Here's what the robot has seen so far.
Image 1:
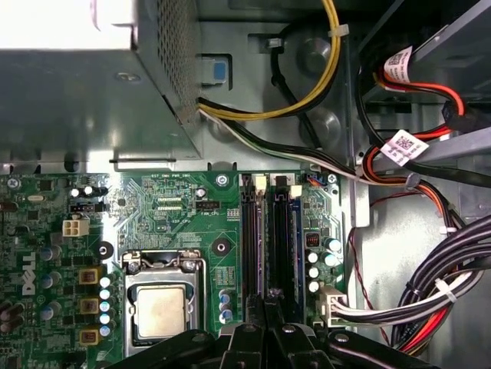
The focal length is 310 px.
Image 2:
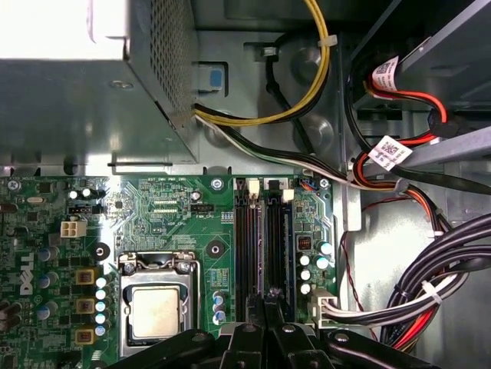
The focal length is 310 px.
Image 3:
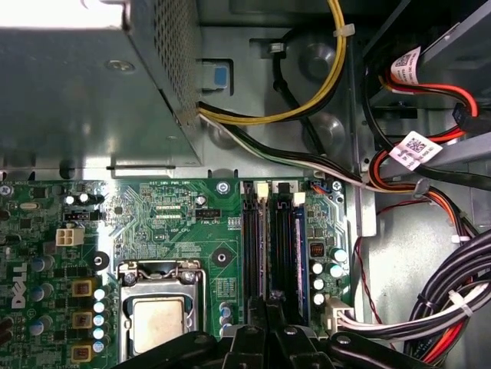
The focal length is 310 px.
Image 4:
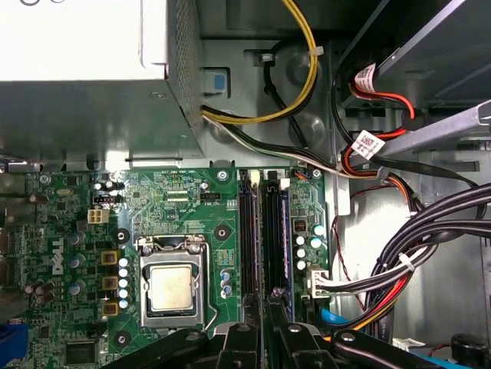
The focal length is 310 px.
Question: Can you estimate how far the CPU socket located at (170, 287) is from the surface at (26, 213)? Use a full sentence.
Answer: The actual distance between the surface at (26, 213) and the CPU socket located at (170, 287) is close to 4.8 inches.

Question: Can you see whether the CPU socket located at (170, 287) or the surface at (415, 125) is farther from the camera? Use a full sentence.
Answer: Of the CPU socket located at (170, 287) and the surface at (415, 125), the one sitting further away is the CPU socket located at (170, 287).

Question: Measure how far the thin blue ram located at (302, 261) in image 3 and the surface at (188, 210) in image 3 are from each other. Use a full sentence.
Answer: Taking depth into account, the thin blue ram located at (302, 261) in image 3 and the surface at (188, 210) in image 3 are 3.0 inches apart.

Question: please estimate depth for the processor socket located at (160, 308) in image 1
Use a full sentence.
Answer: The scene depth at the processor socket located at (160, 308) in image 1 is 7.4 inches.

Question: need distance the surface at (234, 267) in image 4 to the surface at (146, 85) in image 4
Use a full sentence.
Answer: Taking depth into account, the surface at (234, 267) in image 4 and the surface at (146, 85) in image 4 are 6.5 inches apart.

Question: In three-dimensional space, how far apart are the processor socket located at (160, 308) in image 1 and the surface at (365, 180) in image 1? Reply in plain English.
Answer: Straight-line distance, the processor socket located at (160, 308) in image 1 to the surface at (365, 180) in image 1: 6.0 inches.

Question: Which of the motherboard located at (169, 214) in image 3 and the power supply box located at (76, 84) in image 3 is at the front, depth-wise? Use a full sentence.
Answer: Of the motherboard located at (169, 214) in image 3 and the power supply box located at (76, 84) in image 3, the camera is closer to the power supply box.

